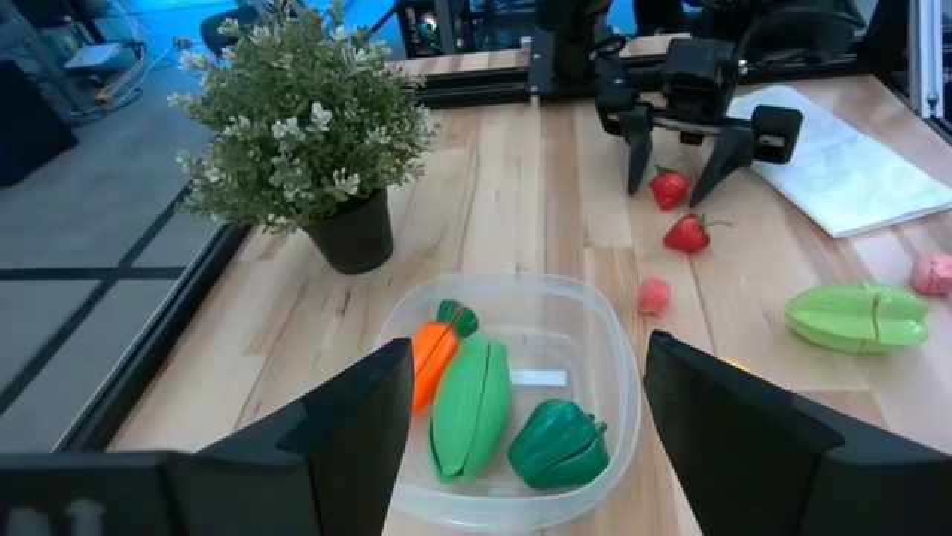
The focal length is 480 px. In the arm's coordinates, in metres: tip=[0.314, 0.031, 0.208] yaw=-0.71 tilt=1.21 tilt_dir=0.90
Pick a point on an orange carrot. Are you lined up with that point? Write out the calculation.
Orange carrot: at (432, 350)
Spot straight below the gripper: below the picture
Error right in the picture: about -0.063 m
Error up in the picture: about 0.145 m
Picture right, in the arm's axes = (cos(yaw), sin(yaw)) = (cos(-0.71), sin(-0.71)) = (0.758, -0.652)
Picture up, in the arm's axes = (-sin(yaw), cos(yaw)) = (0.652, 0.758)
Move = error right * picture right + error up * picture up = -0.063 * (0.758, -0.652) + 0.145 * (0.652, 0.758) = (0.047, 0.151) m
New position = tip + move = (0.314, 0.031) + (0.047, 0.151) = (0.361, 0.182) m
Distance to move = sqrt(0.047^2 + 0.151^2) = 0.158 m
Lined up (within 0.02 m)? 0.158 >= 0.02, so no
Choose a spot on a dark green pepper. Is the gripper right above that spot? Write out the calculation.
Dark green pepper: at (558, 444)
Spot straight below the gripper: below the picture
Error right in the picture: about 0.014 m
Error up in the picture: about 0.071 m
Picture right, in the arm's axes = (cos(yaw), sin(yaw)) = (cos(-0.71), sin(-0.71)) = (0.758, -0.652)
Picture up, in the arm's axes = (-sin(yaw), cos(yaw)) = (0.652, 0.758)
Move = error right * picture right + error up * picture up = 0.014 * (0.758, -0.652) + 0.071 * (0.652, 0.758) = (0.057, 0.045) m
New position = tip + move = (0.314, 0.031) + (0.057, 0.045) = (0.371, 0.076) m
Distance to move = sqrt(0.057^2 + 0.045^2) = 0.073 m
Lined up (within 0.02 m)? 0.073 >= 0.02, so no
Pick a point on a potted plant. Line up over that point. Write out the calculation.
Potted plant: at (305, 110)
Spot straight below the gripper: below the picture
Error right in the picture: about -0.134 m
Error up in the picture: about 0.253 m
Picture right, in the arm's axes = (cos(yaw), sin(yaw)) = (cos(-0.71), sin(-0.71)) = (0.758, -0.652)
Picture up, in the arm's axes = (-sin(yaw), cos(yaw)) = (0.652, 0.758)
Move = error right * picture right + error up * picture up = -0.134 * (0.758, -0.652) + 0.253 * (0.652, 0.758) = (0.063, 0.279) m
New position = tip + move = (0.314, 0.031) + (0.063, 0.279) = (0.377, 0.310) m
Distance to move = sqrt(0.063^2 + 0.279^2) = 0.286 m
Lined up before the move (within 0.02 m)? 0.286 >= 0.02, so no
